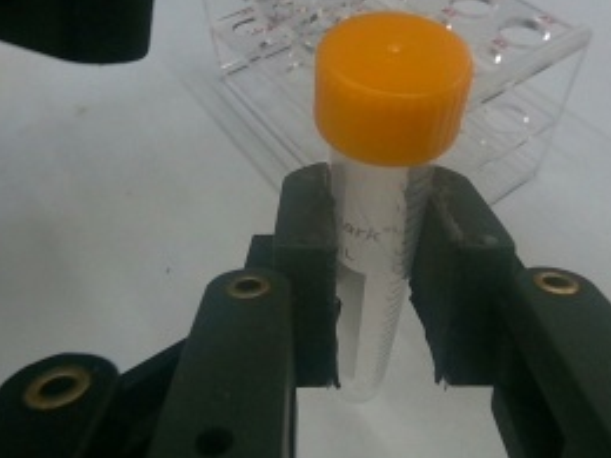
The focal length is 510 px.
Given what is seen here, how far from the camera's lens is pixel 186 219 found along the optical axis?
0.224m

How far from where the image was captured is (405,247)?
82mm

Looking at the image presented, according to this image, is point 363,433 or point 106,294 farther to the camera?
point 106,294

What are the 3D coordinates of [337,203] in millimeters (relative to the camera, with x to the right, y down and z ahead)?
(5, -4, 79)

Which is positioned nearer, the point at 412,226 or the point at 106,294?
the point at 412,226

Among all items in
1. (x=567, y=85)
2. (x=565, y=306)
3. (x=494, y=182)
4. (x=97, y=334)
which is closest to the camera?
(x=565, y=306)

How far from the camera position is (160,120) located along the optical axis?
262mm

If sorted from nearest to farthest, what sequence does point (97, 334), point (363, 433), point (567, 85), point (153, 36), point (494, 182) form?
point (363, 433)
point (97, 334)
point (494, 182)
point (567, 85)
point (153, 36)

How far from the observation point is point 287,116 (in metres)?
0.256

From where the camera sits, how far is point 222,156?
0.244 m

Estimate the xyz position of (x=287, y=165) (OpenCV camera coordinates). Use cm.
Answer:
(-0.8, -3.0, 23.8)

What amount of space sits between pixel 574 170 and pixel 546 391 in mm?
194

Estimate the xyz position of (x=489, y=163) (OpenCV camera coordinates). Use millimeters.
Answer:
(83, -30, 224)

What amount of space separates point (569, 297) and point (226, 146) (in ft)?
0.659

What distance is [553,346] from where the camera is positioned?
0.059 metres

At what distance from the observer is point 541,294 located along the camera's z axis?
68mm

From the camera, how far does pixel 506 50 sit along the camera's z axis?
0.165 metres

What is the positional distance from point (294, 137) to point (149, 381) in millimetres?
192

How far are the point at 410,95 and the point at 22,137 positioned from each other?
258 mm

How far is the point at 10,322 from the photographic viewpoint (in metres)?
0.201

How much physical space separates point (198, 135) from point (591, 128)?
0.627 ft

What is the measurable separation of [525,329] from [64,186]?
0.737ft

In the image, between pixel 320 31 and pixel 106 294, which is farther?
pixel 106 294
